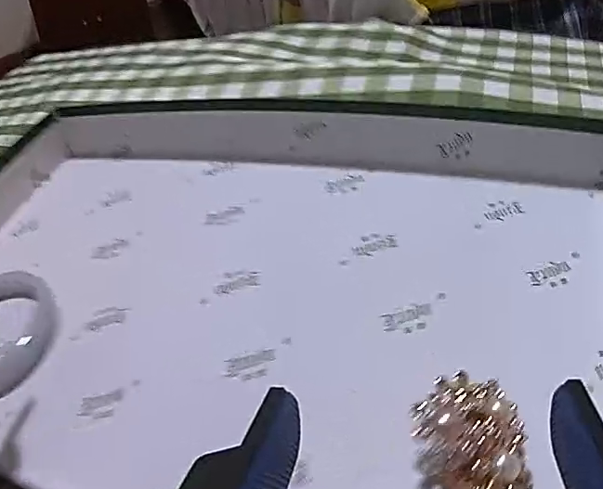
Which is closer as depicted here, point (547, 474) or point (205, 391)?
point (547, 474)

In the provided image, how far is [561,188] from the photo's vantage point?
247 mm

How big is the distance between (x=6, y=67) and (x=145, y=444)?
2.595 m

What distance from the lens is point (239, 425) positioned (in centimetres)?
18.5

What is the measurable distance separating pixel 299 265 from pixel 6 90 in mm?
429

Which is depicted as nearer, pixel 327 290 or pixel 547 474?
pixel 547 474

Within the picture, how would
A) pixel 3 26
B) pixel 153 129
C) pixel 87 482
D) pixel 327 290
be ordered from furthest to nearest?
pixel 3 26 → pixel 153 129 → pixel 327 290 → pixel 87 482

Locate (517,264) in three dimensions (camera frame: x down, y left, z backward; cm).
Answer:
(0.8, -8.6, -21.7)

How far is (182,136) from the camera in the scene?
1.042 feet

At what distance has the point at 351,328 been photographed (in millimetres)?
209

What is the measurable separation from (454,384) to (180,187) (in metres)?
0.187

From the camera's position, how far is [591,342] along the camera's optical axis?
0.181 metres

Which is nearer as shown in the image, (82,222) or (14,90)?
(82,222)

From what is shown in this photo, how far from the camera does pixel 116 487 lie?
17.4cm

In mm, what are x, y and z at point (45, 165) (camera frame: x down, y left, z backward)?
(-50, 168, -340)

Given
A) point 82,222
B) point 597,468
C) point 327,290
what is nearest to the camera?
point 597,468

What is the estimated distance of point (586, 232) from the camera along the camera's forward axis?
0.732ft

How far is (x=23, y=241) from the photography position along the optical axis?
0.969ft

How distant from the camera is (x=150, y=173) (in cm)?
31.9

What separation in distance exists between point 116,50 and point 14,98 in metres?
0.148

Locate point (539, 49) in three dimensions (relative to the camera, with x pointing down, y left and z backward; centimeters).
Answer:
(-16.4, -19.0, -42.1)

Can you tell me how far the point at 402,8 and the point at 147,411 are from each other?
16.69 inches

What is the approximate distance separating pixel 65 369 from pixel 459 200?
0.619 ft
